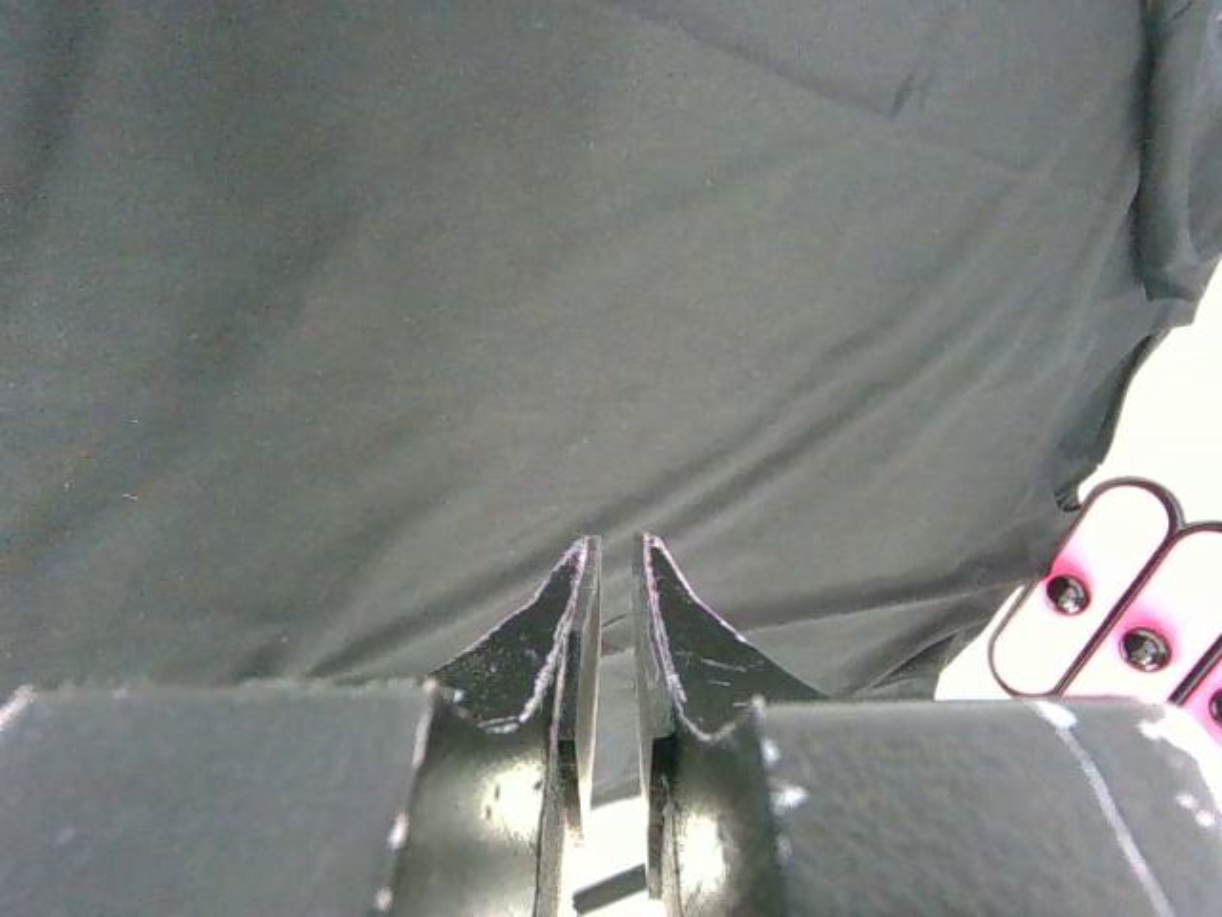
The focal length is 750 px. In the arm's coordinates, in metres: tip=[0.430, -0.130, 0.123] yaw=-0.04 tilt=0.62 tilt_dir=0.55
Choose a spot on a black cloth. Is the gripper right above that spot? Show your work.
Black cloth: at (396, 297)
Going straight down, the gripper lands at: (434, 359)
Error right in the picture ≈ -0.009 m
Error up in the picture ≈ 0.022 m
Picture right, in the arm's axes = (cos(yaw), sin(yaw)) = (cos(-0.04), sin(-0.04)) = (0.999, -0.040)
Picture up, in the arm's axes = (-sin(yaw), cos(yaw)) = (0.040, 0.999)
Move = error right × picture right + error up × picture up = -0.009 × (0.999, -0.040) + 0.022 × (0.040, 0.999) = (-0.008, 0.022) m
New position = tip + move = (0.430, -0.130) + (-0.008, 0.022) = (0.422, -0.108) m
Distance to move = √((-0.008)² + 0.022²) = 0.023 m
Lined up (within 0.02 m)? 0.023 ≥ 0.02, so no
